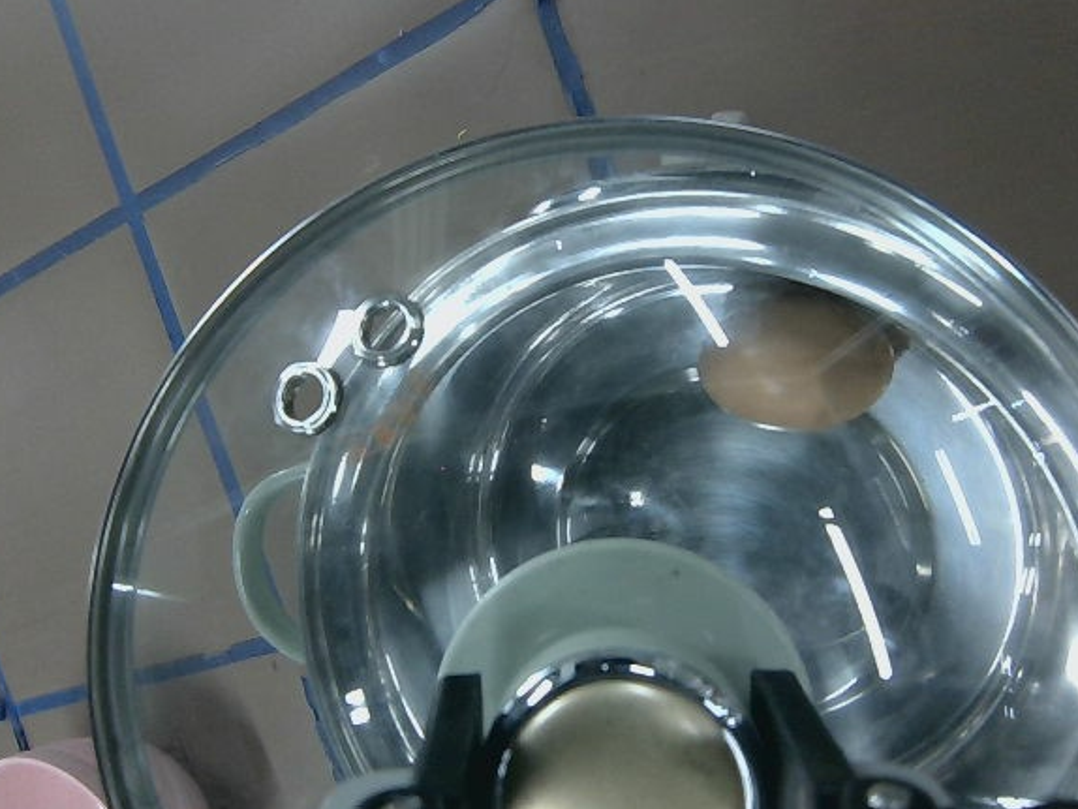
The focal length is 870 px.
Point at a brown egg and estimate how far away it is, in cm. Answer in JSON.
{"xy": [806, 359], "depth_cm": 22.2}
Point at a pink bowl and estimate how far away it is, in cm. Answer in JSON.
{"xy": [34, 804], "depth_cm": 49.1}
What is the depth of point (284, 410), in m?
0.219
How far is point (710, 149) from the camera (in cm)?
19.5
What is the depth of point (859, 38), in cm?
31.1
